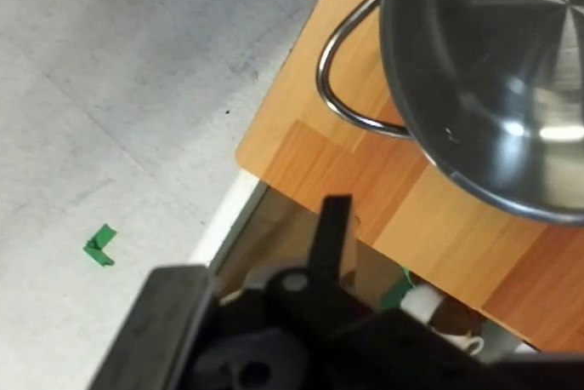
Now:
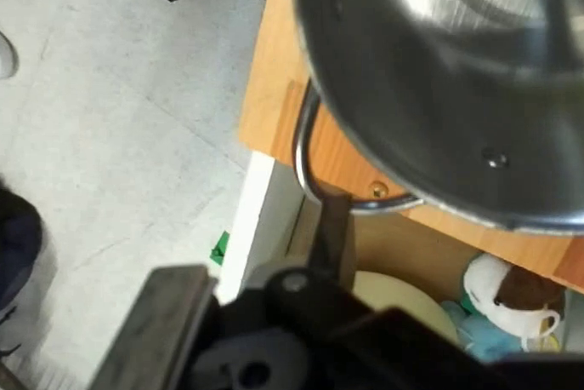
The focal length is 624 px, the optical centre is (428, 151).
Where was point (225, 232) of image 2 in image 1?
[106, 225]
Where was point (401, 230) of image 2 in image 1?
hidden
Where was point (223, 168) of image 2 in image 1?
[117, 158]
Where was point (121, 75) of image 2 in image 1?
[21, 46]
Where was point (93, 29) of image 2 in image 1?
out of view
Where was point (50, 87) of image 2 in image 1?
out of view
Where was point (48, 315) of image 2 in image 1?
out of view
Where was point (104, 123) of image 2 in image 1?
out of view
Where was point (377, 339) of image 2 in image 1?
on the gripper
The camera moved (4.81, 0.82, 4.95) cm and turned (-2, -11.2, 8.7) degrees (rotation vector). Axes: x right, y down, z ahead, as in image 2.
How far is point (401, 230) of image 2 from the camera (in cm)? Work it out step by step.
Same point in image 1: hidden, so can't triangulate
Depth by eye ~ 38.6 cm
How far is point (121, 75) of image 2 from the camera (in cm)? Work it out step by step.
Same point in image 1: (21, 46)
Lens distortion: small
Without the rotation = (21, 46) rotated by (2, 11.2, -8.7) degrees = (164, 83)
Disparity in x = 164 - 121 = 43 px
Pixels from centre = 164 - 428 = -264 px
Depth = (focal length * move right - pixels from centre * move ahead) / disparity = (624 * 4.81 - (-264) * 4.95) / 43 = (3001.44 - (-1306.8)) / 43 = 4308.24 / 43 = 100.2 cm
